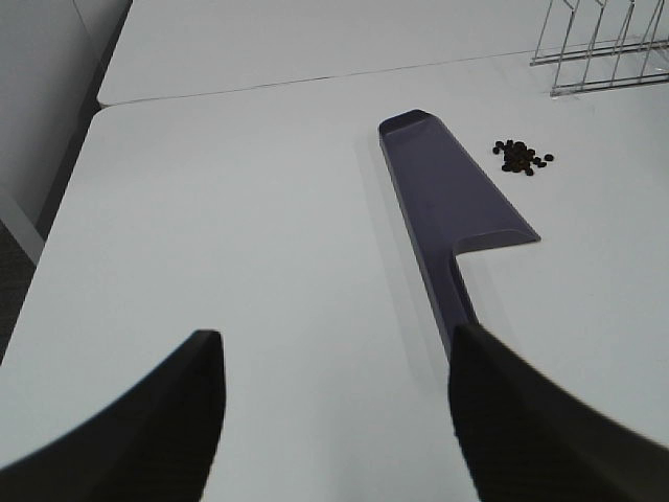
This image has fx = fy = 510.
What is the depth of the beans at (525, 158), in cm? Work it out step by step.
True size ~ 5.7 cm
Opposite edges: (493, 153), (547, 162)
Size in pixels = sqrt((547 - 493)**2 + (162 - 153)**2) = 55 px
Distance from the camera = focal length * true size / size in pixels = 510 * 5.7 / 55 = 52.9 cm
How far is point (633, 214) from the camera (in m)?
0.493
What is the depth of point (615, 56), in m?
0.690
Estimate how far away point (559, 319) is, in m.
0.418
